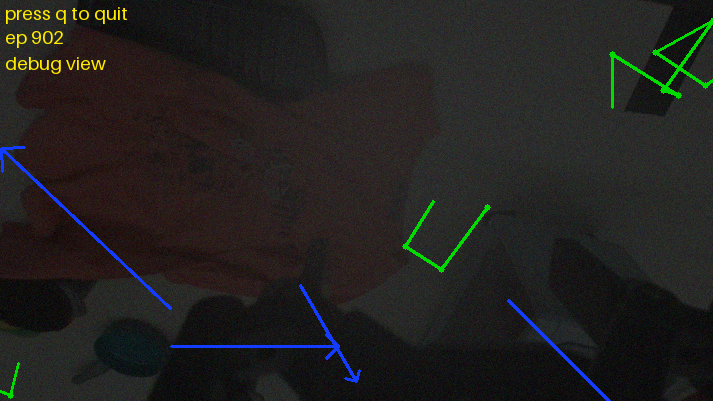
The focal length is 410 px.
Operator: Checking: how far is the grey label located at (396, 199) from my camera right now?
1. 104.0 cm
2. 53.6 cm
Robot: 2.
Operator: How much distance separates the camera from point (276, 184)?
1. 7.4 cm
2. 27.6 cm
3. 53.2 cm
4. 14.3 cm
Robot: 3.
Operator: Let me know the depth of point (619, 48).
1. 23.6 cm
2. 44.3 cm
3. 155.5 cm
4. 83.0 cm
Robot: 2.
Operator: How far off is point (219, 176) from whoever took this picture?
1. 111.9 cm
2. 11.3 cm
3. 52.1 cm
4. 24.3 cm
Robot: 3.
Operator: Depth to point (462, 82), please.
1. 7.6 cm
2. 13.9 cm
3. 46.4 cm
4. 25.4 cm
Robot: 3.
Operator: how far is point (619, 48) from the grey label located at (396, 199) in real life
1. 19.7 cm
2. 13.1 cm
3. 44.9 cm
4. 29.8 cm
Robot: 4.
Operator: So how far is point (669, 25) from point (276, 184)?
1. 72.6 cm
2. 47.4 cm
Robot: 2.
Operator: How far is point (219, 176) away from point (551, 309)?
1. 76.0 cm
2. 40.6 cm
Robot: 2.
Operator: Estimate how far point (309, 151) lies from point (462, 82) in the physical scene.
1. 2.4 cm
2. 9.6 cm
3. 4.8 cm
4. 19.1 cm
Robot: 4.
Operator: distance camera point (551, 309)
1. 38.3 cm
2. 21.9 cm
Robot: 1.
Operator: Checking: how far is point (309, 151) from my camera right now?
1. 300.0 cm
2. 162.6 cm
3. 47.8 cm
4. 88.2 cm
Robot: 3.
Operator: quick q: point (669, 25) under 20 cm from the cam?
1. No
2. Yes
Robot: 1.
